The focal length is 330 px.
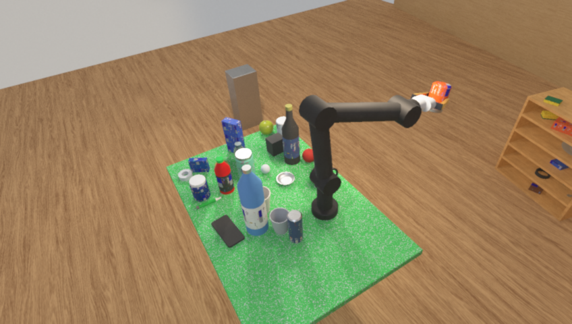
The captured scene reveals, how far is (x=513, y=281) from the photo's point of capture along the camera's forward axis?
202.7 centimetres

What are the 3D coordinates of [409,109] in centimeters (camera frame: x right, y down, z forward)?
(39.9, -17.1, 107.1)

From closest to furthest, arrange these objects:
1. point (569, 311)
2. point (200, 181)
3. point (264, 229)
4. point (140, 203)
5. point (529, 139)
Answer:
point (264, 229) → point (200, 181) → point (569, 311) → point (529, 139) → point (140, 203)

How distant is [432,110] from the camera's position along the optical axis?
1319 mm

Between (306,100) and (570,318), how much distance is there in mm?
2026

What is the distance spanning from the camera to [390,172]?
2.816 m

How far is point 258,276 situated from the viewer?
3.746 ft

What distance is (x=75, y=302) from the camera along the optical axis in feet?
6.914

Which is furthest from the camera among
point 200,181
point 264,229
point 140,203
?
point 140,203

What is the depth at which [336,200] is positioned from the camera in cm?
138.3

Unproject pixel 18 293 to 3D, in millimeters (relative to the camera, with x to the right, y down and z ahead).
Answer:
(-1754, 860, 2180)

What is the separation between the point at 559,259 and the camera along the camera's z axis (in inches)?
83.26

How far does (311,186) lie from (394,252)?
1.451 ft

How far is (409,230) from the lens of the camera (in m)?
2.356

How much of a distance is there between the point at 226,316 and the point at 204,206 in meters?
0.932

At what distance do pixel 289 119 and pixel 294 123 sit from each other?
0.032 m

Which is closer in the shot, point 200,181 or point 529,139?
point 200,181

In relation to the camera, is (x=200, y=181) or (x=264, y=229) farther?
(x=200, y=181)

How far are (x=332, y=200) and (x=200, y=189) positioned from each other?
0.544 metres

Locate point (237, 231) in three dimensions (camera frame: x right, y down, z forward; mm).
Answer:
(-186, 267, 1284)

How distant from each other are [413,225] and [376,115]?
1.584m

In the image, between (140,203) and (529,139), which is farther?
(140,203)

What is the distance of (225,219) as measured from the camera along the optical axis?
1331 millimetres
